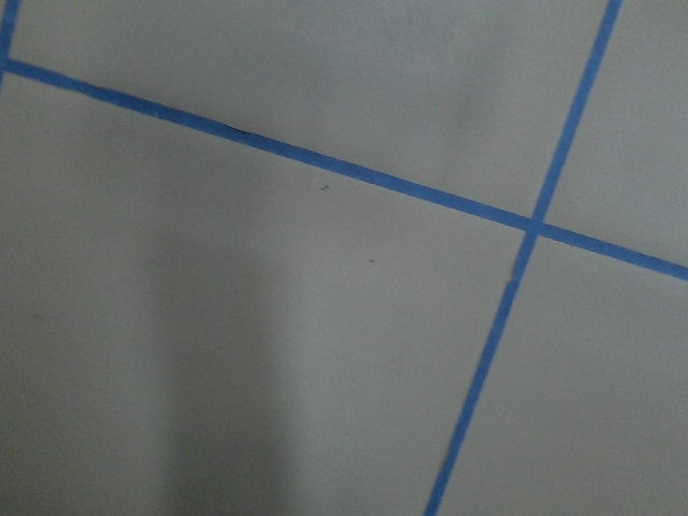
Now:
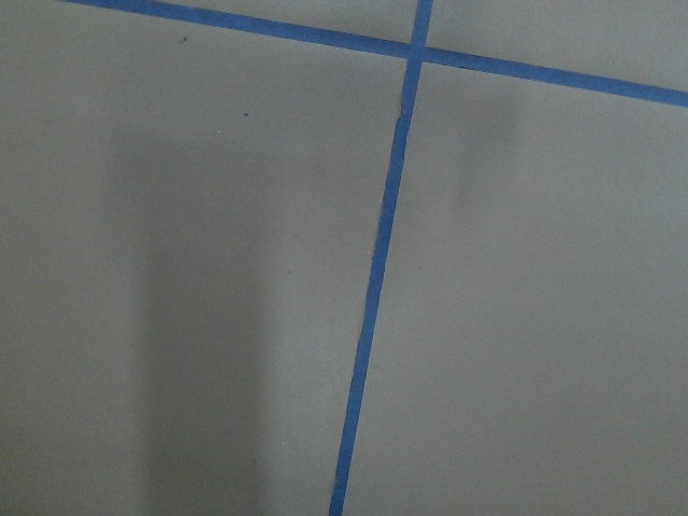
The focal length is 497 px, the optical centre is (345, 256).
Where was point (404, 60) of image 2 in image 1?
[523, 232]
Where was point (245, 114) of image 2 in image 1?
[371, 261]
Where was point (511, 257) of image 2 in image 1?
[586, 412]
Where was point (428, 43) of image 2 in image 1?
[546, 220]
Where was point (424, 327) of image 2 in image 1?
[499, 465]
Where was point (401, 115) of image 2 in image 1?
[511, 279]
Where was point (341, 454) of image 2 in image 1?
out of view
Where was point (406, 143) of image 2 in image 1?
[512, 304]
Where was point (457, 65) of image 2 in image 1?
[568, 241]
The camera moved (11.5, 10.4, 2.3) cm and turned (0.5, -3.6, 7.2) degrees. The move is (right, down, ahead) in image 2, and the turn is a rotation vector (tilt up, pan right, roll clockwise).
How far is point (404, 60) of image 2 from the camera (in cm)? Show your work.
In image 1: (523, 232)
Lens distortion: small
Corrected for the turn = (523, 232) rotated by (-0.5, 3.6, -7.2) degrees = (555, 211)
Disparity in x = 555 - 404 = 151 px
Pixels from centre = 555 - 345 = 210 px
Depth = (focal length * move right - pixels from centre * move ahead) / disparity = (497 * 11.5 - 210 * 2.3) / 151 = (5715.5 - 483) / 151 = 5232.5 / 151 = 34.7 cm
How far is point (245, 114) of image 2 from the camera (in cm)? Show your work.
In image 1: (371, 261)
Lens distortion: small
Corrected for the turn = (371, 261) rotated by (-0.5, 3.6, -7.2) degrees = (403, 260)
Disparity in x = 403 - 245 = 158 px
Pixels from centre = 403 - 345 = 58 px
Depth = (focal length * move right - pixels from centre * move ahead) / disparity = (497 * 11.5 - 58 * 2.3) / 158 = (5715.5 - 133.4) / 158 = 5582.1 / 158 = 35.3 cm
